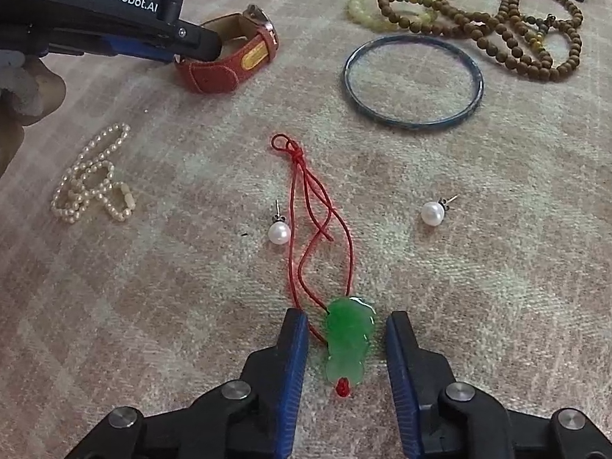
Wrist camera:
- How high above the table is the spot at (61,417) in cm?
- 0.0 cm.
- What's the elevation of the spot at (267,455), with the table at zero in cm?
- 4.9 cm.
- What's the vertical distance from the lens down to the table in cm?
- 12.4 cm.
